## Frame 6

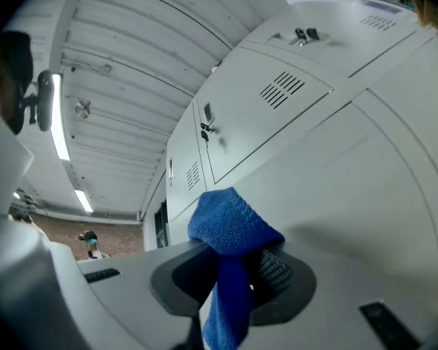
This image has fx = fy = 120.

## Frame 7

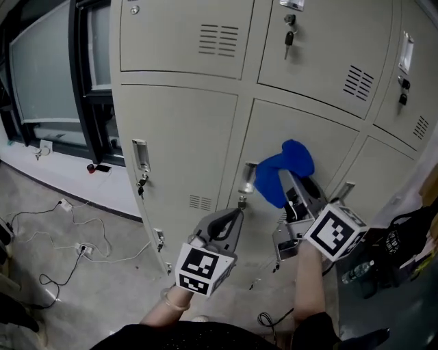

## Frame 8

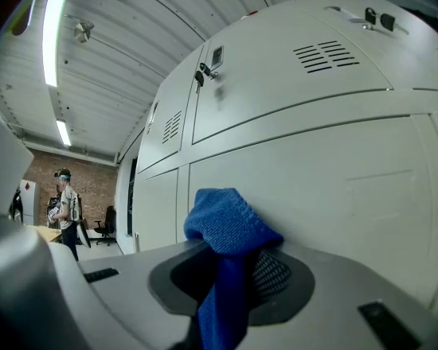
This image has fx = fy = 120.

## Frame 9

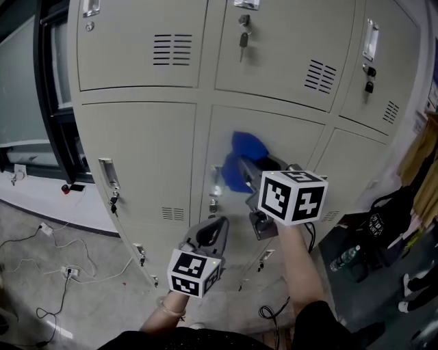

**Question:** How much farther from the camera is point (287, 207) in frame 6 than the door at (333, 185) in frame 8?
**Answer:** 6 cm

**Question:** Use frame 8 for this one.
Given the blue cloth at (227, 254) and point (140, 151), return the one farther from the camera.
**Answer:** point (140, 151)

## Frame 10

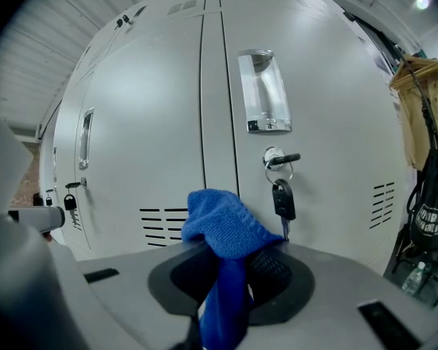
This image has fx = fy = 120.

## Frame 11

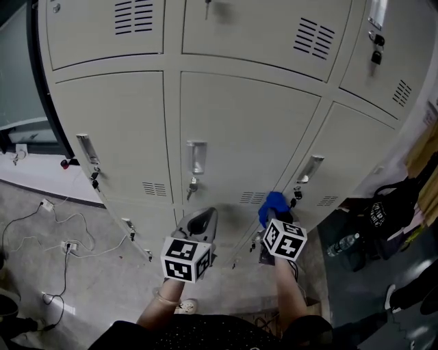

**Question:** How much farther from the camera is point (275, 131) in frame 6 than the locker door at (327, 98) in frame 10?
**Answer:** 7 cm

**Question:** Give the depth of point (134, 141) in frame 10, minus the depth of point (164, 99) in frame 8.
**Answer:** -22 cm

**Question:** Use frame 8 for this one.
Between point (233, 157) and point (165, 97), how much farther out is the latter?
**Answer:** 22 cm

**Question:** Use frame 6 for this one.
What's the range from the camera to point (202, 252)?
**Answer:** 8 cm

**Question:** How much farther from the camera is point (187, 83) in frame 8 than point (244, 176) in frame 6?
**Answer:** 7 cm

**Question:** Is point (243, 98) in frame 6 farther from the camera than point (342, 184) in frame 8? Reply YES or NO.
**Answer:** YES

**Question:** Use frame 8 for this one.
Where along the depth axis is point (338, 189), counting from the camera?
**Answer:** 6 cm

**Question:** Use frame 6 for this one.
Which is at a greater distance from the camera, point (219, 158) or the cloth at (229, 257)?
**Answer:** point (219, 158)

